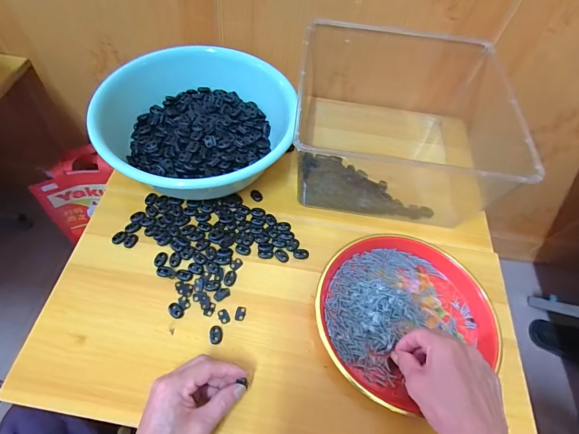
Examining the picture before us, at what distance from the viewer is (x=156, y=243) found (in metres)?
0.468

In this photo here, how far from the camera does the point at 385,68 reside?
2.000 feet

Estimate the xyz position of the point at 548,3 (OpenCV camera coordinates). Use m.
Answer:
(0.349, -0.290, 0.505)

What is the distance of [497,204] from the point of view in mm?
926

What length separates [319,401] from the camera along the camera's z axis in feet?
1.291

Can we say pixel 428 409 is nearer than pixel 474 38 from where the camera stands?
Yes

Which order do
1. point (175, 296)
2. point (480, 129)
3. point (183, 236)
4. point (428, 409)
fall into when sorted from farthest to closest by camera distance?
1. point (480, 129)
2. point (183, 236)
3. point (175, 296)
4. point (428, 409)

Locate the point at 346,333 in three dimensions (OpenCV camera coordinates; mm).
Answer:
(68, 142, 429)

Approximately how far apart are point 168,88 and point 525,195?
2.699ft

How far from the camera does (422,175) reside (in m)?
0.585

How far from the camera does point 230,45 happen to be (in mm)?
590

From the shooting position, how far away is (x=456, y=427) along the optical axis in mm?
316

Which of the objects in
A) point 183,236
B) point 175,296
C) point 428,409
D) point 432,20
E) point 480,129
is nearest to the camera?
point 428,409

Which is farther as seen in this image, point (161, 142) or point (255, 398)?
point (161, 142)

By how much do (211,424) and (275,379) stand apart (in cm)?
9.5

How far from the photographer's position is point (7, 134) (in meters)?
0.708

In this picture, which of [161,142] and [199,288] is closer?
[199,288]

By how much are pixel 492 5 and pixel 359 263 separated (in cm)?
40.6

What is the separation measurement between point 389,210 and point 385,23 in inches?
11.41

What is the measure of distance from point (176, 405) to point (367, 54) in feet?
1.880

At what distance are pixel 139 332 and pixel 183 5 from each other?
0.484 meters

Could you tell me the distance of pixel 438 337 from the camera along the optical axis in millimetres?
365

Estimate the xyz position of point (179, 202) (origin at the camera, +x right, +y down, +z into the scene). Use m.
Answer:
(-0.165, -0.021, 0.508)
